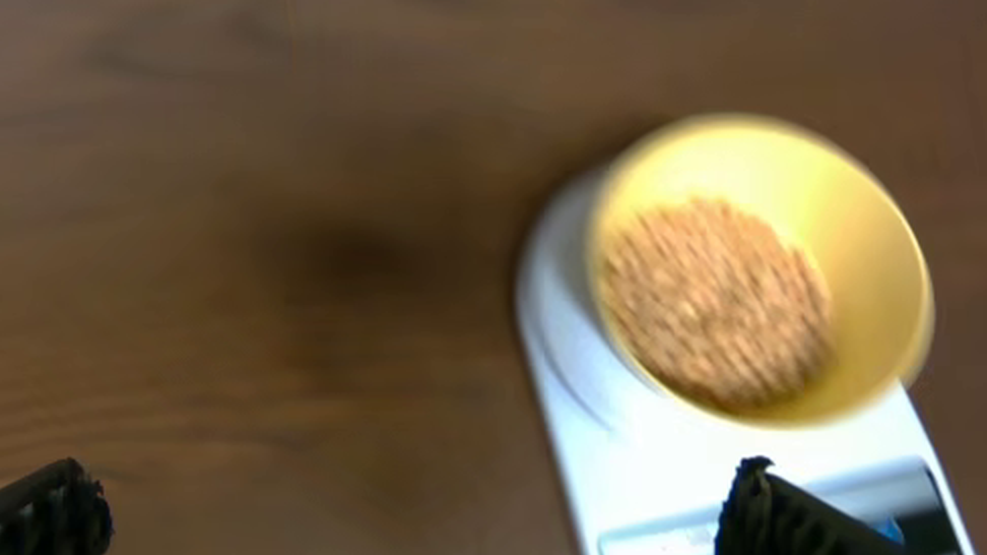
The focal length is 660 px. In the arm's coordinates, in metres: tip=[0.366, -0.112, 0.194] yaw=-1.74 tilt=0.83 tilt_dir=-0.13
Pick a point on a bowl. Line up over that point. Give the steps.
Bowl: pixel (750, 161)
Going straight down, the gripper lands at: (431, 527)
Error right in the image ≈ 0.128 m
Error up in the image ≈ 0.137 m
Image right, in the arm's axes = (cos(yaw), sin(yaw)) = (cos(-1.74), sin(-1.74)) = (-0.168, -0.986)
Image up, in the arm's axes = (-sin(yaw), cos(yaw)) = (0.986, -0.168)
Move = error right × image right + error up × image up = 0.128 × (-0.168, -0.986) + 0.137 × (0.986, -0.168) = (0.114, -0.149) m
New position = tip + move = (0.366, -0.112) + (0.114, -0.149) = (0.480, -0.261) m
Distance to move = √(0.114² + (-0.149)²) = 0.188 m
Lined up to begin with (within 0.02 m)? 0.188 ≥ 0.02, so no
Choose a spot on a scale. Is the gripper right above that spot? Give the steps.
Scale: pixel (650, 452)
Going straight down, the gripper lands at: (431, 527)
Error right in the image ≈ 0.091 m
Error up in the image ≈ 0.030 m
Image right, in the arm's axes = (cos(yaw), sin(yaw)) = (cos(-1.74), sin(-1.74)) = (-0.168, -0.986)
Image up, in the arm's axes = (-sin(yaw), cos(yaw)) = (0.986, -0.168)
Move = error right × image right + error up × image up = 0.091 × (-0.168, -0.986) + 0.030 × (0.986, -0.168) = (0.014, -0.095) m
New position = tip + move = (0.366, -0.112) + (0.014, -0.095) = (0.380, -0.207) m
Distance to move = √(0.014² + (-0.095)²) = 0.096 m
Lined up (within 0.02 m)? 0.096 ≥ 0.02, so no
